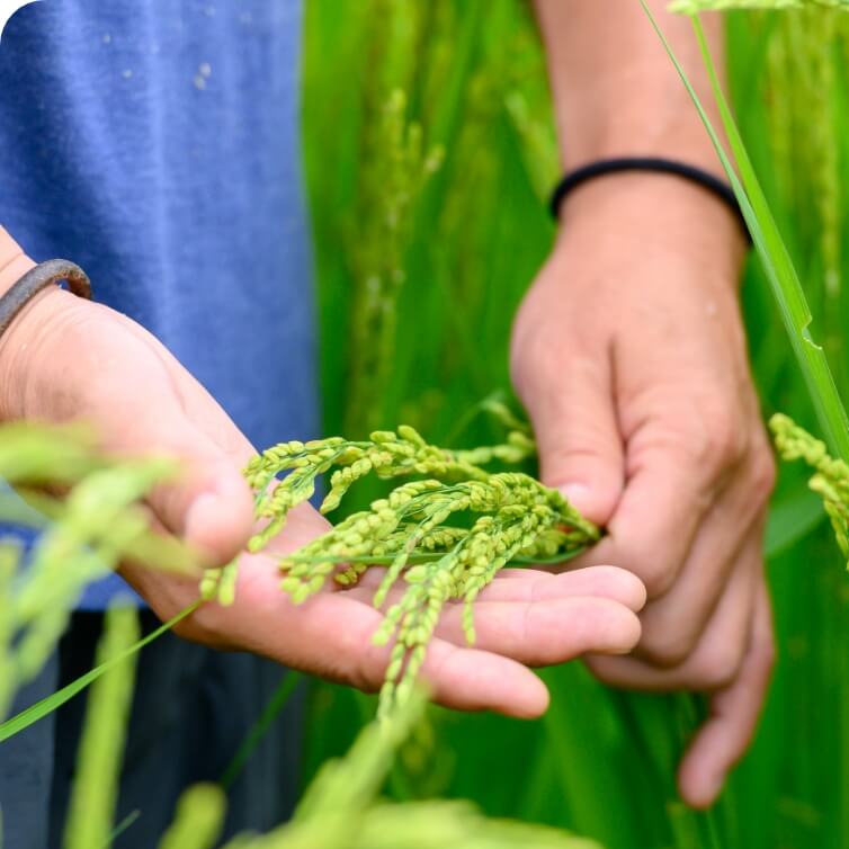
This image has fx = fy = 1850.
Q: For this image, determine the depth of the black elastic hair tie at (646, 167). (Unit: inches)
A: about 26.3 in
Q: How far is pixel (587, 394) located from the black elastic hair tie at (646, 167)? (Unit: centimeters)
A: about 9.8 cm
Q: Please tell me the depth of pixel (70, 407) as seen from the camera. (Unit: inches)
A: about 20.0 in
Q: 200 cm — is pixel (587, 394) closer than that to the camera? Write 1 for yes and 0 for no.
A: 1
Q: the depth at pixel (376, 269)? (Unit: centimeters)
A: about 72.4 cm
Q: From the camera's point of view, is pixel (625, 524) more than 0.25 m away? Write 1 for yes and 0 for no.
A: 1
